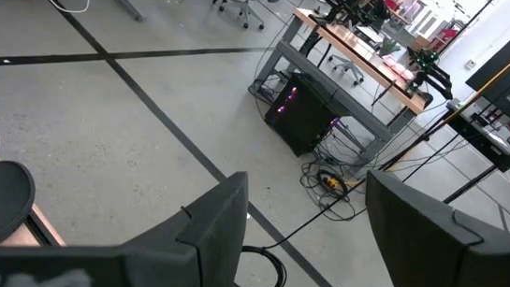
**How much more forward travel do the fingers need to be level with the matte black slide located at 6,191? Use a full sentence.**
Along the gripper's pointing direction, the matte black slide located at 6,191 lies ahead of the fingertips by 18.8 cm.

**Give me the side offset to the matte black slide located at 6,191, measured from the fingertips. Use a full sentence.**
To be in line with the matte black slide located at 6,191, the fingertips should slide 30.8 cm left.

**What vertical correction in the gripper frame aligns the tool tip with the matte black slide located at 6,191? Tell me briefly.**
Go 12.1 cm down.

